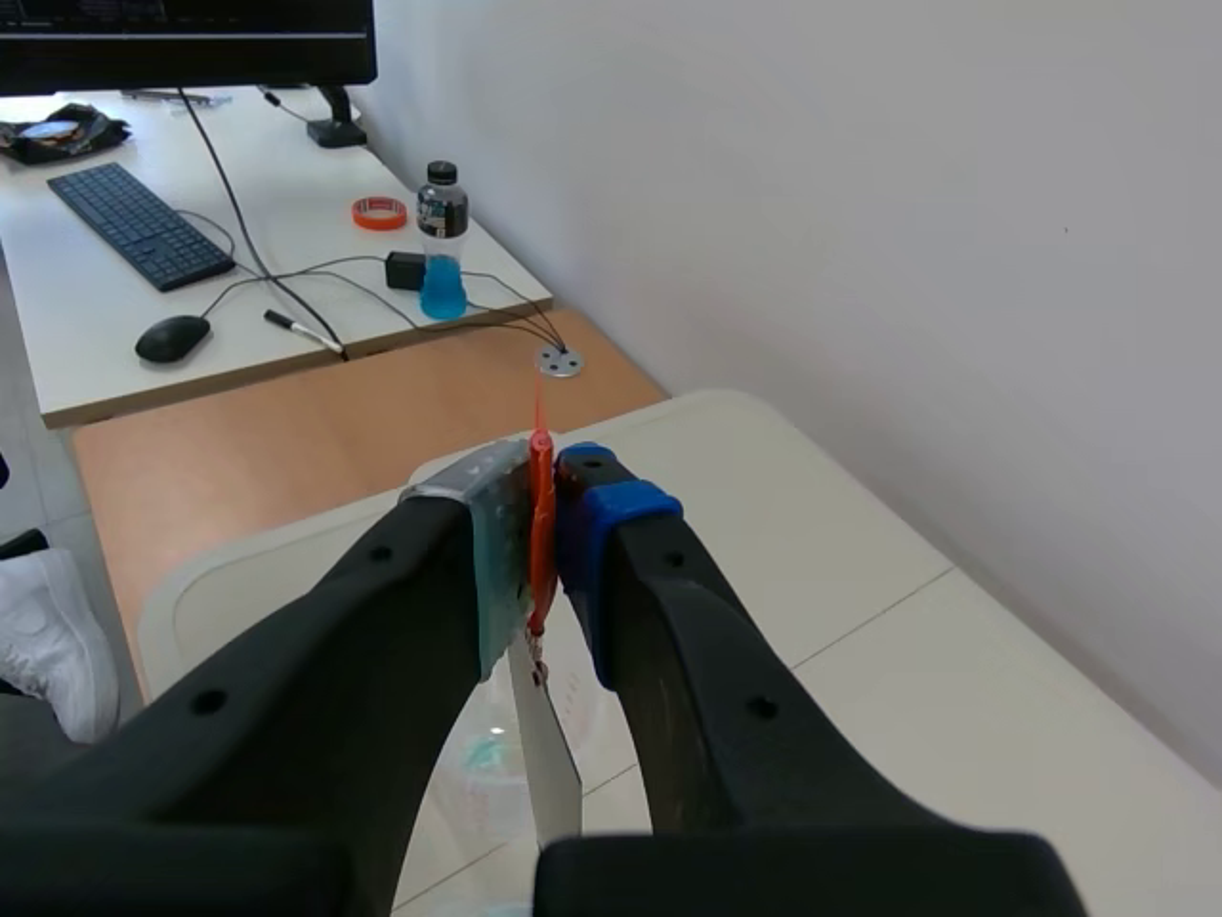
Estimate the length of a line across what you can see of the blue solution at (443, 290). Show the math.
Actual span ≈ 9.5 cm
Edge pixels: (443, 256), (443, 319)
Span in the image = 319 - 256 = 63 px
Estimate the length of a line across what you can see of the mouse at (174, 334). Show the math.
Actual span ≈ 8.8 cm
Edge pixels: (149, 360), (194, 315)
Span in the image = √((194 - 149)² + (360 - 315)²) = 64 px
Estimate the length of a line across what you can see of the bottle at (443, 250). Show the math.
Actual span ≈ 23.8 cm
Edge pixels: (443, 161), (443, 319)
Span in the image = 319 - 161 = 158 px
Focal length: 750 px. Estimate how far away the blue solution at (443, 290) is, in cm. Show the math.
Distance from the camera = focal length × actual span / span in the image = 750 × 9.5 / 63 = 113.1 cm
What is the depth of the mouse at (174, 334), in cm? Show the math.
Distance from the camera = focal length × actual span / span in the image = 750 × 8.8 / 64 = 103.1 cm
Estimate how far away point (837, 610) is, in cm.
55.4
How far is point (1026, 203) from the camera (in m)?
0.604
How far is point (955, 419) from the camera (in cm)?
71.9
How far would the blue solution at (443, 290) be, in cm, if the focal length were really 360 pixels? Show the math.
Distance from the camera = focal length × actual span / span in the image = 360 × 9.5 / 63 = 54.3 cm
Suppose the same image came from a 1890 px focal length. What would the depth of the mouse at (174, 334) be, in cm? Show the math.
Distance from the camera = focal length × actual span / span in the image = 1890 × 8.8 / 64 = 259.9 cm
